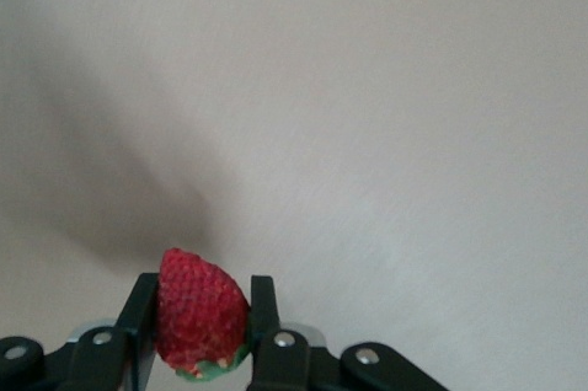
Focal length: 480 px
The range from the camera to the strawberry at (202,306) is 13 cm.
